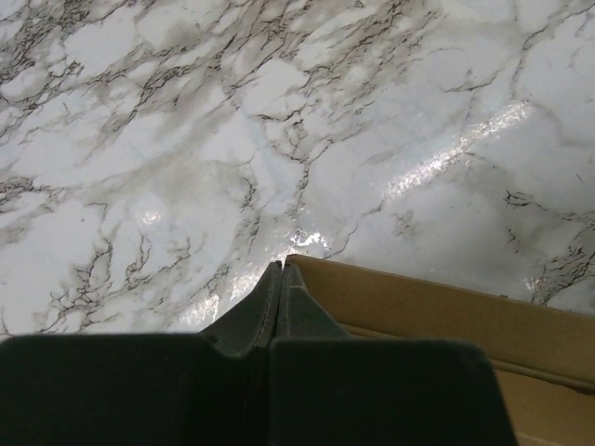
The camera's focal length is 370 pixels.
> I'd like the distance from the camera to the surface at (x=41, y=226).
249 mm.
> I'd like the distance from the camera to the surface at (x=298, y=37).
231 mm.
> I'd like the distance from the camera to the surface at (x=546, y=42).
204 mm.
> I'd like the distance from the camera to the surface at (x=47, y=77).
262 mm.
> I'd like the distance from the camera to the surface at (x=388, y=394).
31 mm.
